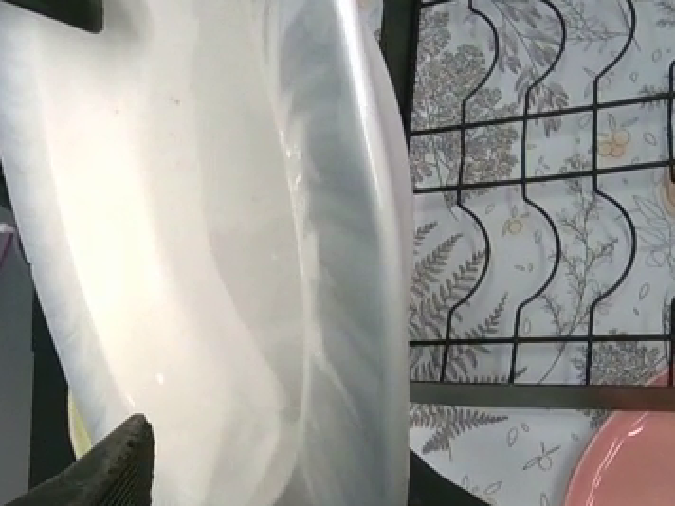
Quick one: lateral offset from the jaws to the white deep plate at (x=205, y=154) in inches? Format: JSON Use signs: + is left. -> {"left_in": 0.5}
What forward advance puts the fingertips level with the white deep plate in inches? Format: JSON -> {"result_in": 3.0}
